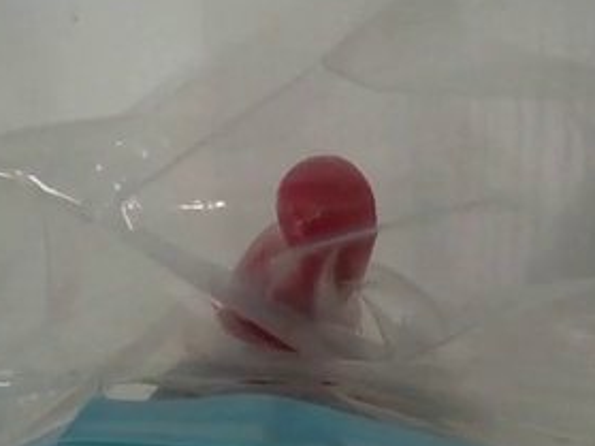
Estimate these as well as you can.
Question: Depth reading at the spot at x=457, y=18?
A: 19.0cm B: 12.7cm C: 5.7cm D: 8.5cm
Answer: A

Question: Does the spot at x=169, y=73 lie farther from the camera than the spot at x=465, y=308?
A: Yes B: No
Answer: A

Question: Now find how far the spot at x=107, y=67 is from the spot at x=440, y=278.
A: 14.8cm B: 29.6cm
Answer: A

